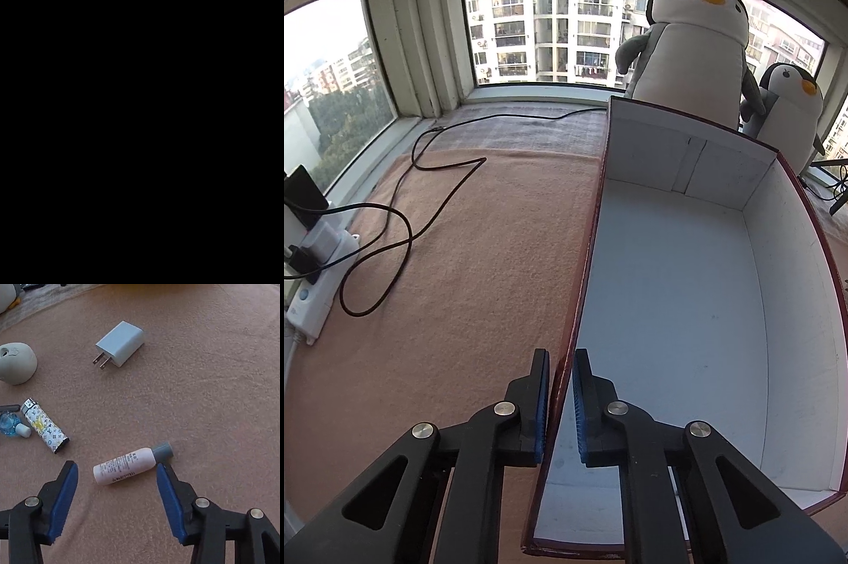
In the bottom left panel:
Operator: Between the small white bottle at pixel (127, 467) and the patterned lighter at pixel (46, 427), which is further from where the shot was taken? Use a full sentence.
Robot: Out of the patterned lighter at pixel (46, 427) and the small white bottle at pixel (127, 467), the one further from the camera is the patterned lighter.
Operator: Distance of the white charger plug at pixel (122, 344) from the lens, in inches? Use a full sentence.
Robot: The white charger plug at pixel (122, 344) has a depth from the camera of 8 in.
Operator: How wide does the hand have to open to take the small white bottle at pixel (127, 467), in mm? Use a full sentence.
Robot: Width-wise, the small white bottle at pixel (127, 467) comes in at 19 mm.
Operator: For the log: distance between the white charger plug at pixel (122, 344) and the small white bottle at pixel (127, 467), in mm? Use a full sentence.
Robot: The distance of the white charger plug at pixel (122, 344) from the small white bottle at pixel (127, 467) is about 124 mm.
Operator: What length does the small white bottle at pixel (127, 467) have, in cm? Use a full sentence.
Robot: Taking its longest dimension, the small white bottle at pixel (127, 467) measures about 7 cm.
